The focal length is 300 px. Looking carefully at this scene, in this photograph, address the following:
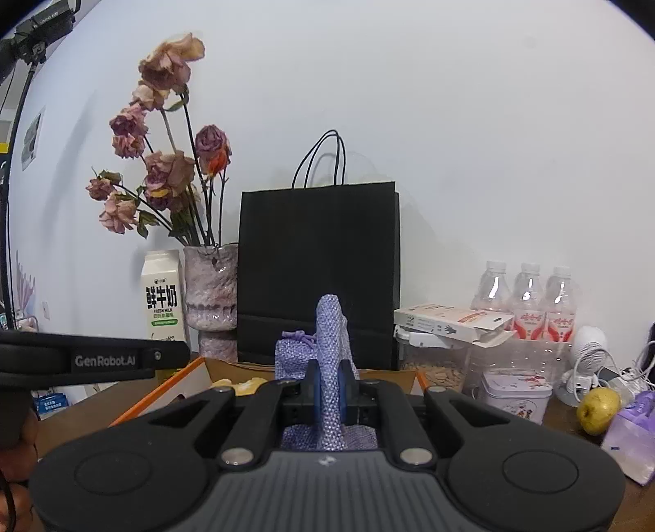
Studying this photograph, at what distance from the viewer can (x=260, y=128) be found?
0.53 m

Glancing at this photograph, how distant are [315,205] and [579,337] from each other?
18.65 inches

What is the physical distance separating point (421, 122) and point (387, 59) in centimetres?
15.0

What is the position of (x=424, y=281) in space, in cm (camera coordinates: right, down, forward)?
(16.1, -2.2, 49.0)

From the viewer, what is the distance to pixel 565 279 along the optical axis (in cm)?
37.7

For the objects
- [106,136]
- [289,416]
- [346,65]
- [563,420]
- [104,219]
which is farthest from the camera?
[106,136]

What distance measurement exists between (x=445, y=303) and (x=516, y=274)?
0.438 feet

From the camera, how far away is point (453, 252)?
466 mm

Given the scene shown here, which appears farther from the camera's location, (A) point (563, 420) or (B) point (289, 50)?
(B) point (289, 50)

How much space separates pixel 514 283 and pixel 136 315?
906mm

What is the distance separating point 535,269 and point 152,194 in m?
0.60

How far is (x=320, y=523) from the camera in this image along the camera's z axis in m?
0.04

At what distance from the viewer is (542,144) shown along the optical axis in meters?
0.38

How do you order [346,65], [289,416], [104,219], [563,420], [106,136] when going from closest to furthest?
[289,416], [563,420], [104,219], [346,65], [106,136]

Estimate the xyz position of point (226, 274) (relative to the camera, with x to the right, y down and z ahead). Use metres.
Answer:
(-0.168, -0.034, 0.485)

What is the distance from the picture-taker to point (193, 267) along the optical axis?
18.74 inches

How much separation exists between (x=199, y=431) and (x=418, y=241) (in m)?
0.47

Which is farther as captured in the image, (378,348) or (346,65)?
(346,65)

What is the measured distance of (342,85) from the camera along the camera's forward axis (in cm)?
46.8

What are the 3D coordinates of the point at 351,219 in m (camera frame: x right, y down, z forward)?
(0.031, -0.101, 0.396)

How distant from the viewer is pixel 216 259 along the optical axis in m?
0.46

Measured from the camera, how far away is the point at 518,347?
40.2cm

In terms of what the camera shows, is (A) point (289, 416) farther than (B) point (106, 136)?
No
